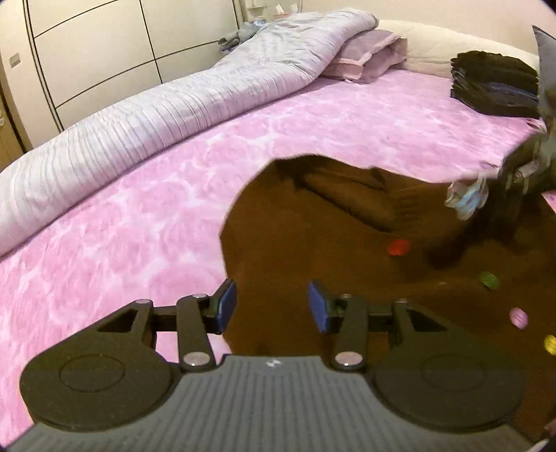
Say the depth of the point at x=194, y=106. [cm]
63 centimeters

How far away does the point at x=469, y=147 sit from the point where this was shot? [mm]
425 millimeters

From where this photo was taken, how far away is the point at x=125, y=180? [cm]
53 centimeters

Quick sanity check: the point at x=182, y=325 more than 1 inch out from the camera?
yes

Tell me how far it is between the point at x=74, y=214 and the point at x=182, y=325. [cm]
58 centimeters

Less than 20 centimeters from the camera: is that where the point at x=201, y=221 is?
no

